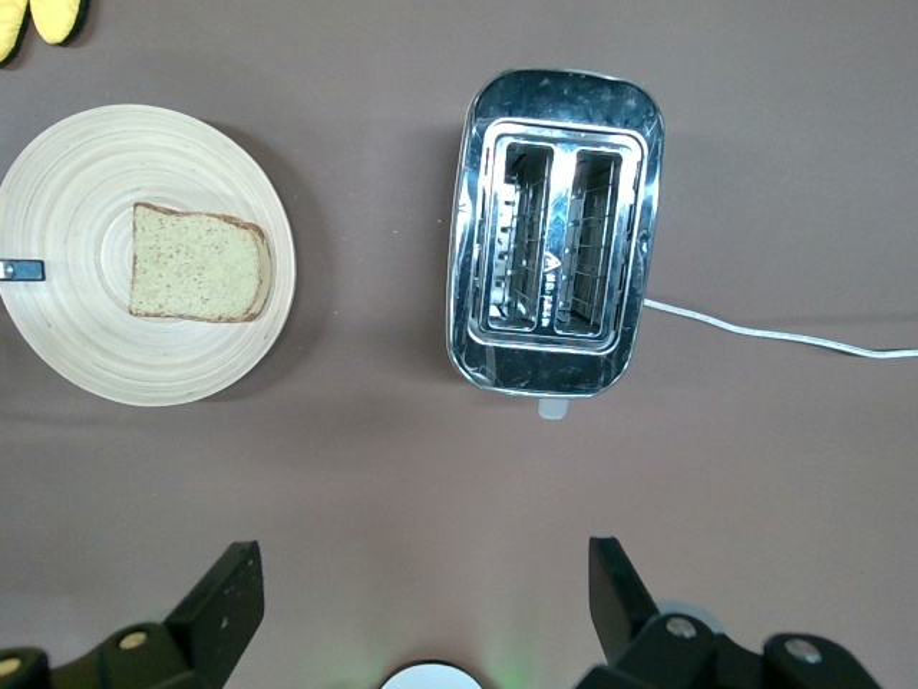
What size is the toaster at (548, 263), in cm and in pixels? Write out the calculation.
True size: about 24.4 cm
Opposite edges: (533, 395), (571, 71)
Size in pixels = sqrt((571 - 533)^2 + (395 - 71)^2) = 326 px
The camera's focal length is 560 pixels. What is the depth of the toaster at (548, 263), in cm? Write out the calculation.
Distance = focal length * true size / size in pixels = 560 * 24.4 / 326 = 41.9 cm
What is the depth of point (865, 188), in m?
0.59
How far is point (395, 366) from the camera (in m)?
0.62
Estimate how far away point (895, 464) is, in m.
0.66
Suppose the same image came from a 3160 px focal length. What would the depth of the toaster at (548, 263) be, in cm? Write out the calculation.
Distance = focal length * true size / size in pixels = 3160 * 24.4 / 326 = 236.5 cm
